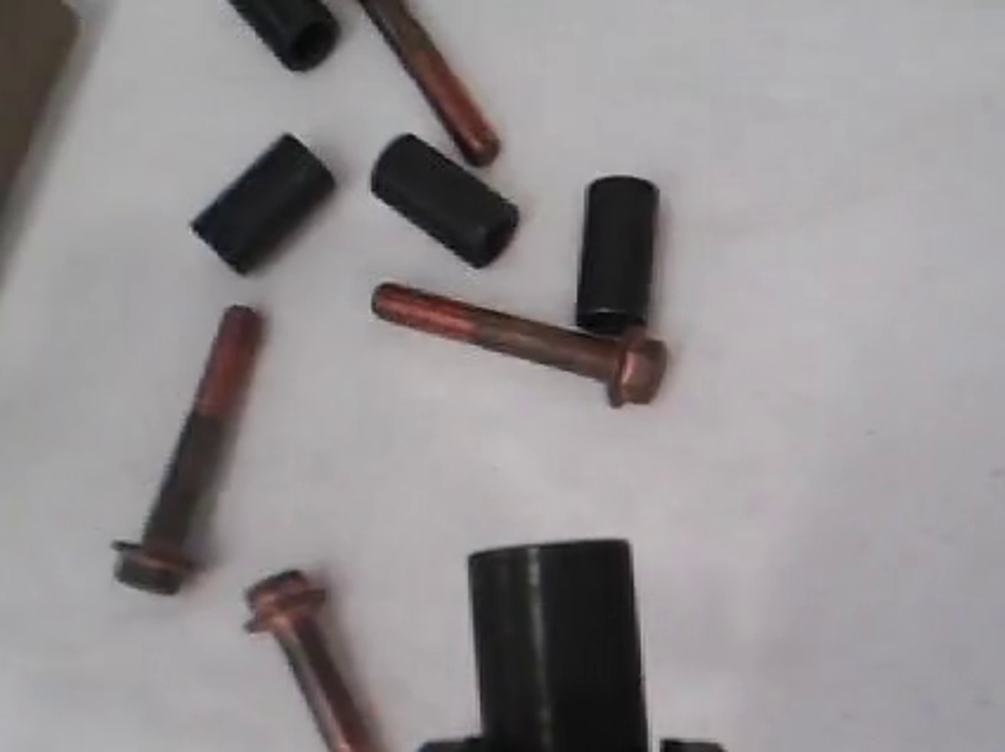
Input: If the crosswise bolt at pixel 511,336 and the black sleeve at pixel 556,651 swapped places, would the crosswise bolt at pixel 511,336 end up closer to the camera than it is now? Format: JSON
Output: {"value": "yes"}
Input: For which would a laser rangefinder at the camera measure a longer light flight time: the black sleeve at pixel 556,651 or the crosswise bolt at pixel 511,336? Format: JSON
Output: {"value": "the crosswise bolt"}
